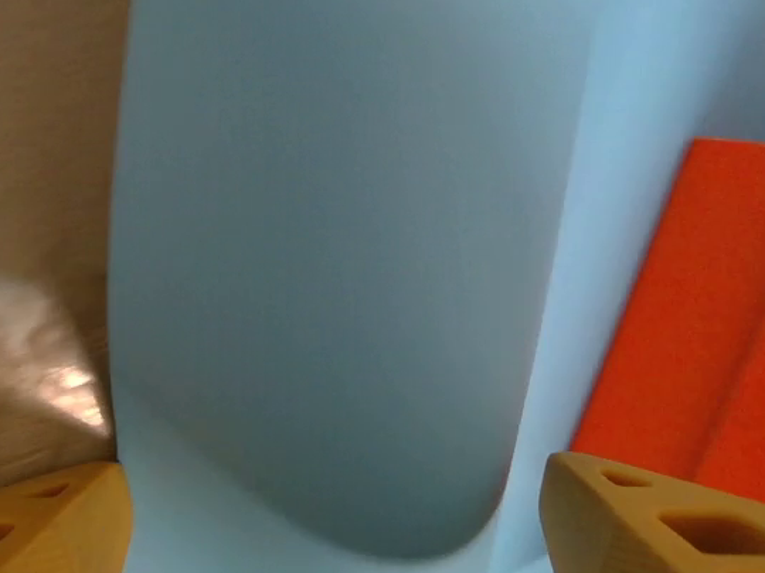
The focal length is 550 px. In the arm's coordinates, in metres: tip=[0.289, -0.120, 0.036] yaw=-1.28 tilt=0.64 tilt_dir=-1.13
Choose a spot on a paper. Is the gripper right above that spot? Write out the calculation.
Paper: pixel (332, 225)
Where the gripper would land: (289, 442)
Gap right in the picture ≈ 0.012 m
Gap up in the picture ≈ 0.039 m
Picture right, in the arm's axes = (cos(yaw), sin(yaw)) = (cos(-1.28), sin(-1.28)) = (0.287, -0.958)
Picture up, in the arm's axes = (-sin(yaw), cos(yaw)) = (0.958, 0.287)
Move = gap right · picture right + gap up · picture up = 0.012 · (0.287, -0.958) + 0.039 · (0.958, 0.287) = (0.041, 0.000) m
Goal = tip + move = (0.289, -0.120) + (0.041, 0.000) = (0.330, -0.120) m
Distance to move = √(0.041² + 0.000²) = 0.041 m
Lined up (within 0.02 m)? 0.041 ≥ 0.02, so no
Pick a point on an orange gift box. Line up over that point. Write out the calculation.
Orange gift box: pixel (686, 354)
Where the gripper would land: (289, 442)
Gap right in the picture ≈ 0.137 m
Gap up in the picture ≈ -0.019 m, after correcting for the viewing angle (in raw pixels, the point is above the landing spot)
Picture right, in the arm's axes = (cos(yaw), sin(yaw)) = (cos(-1.28), sin(-1.28)) = (0.287, -0.958)
Picture up, in the arm's axes = (-sin(yaw), cos(yaw)) = (0.958, 0.287)
Move = gap right · picture right + gap up · picture up = 0.137 · (0.287, -0.958) + (-0.019) · (0.958, 0.287) = (0.021, -0.137) m
Goal = tip + move = (0.289, -0.120) + (0.021, -0.137) = (0.310, -0.257) m
Distance to move = √(0.021² + (-0.137)²) = 0.139 m
Lined up before moving (within 0.02 m)? 0.139 ≥ 0.02, so no
